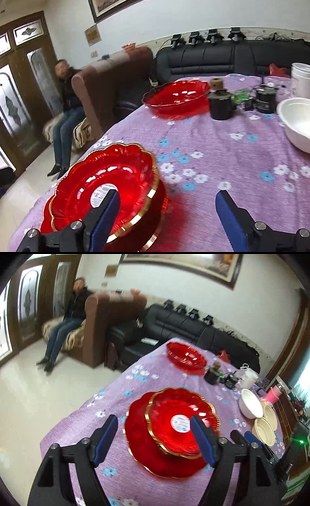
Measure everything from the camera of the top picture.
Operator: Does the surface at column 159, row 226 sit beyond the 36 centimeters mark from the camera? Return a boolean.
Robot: False
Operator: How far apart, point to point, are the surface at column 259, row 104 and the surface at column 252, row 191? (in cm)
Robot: 23.9
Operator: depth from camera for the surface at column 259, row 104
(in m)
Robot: 0.337
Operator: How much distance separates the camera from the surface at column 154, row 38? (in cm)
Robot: 171.8
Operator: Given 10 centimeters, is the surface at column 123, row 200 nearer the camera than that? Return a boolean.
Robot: False
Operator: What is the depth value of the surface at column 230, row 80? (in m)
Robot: 0.558
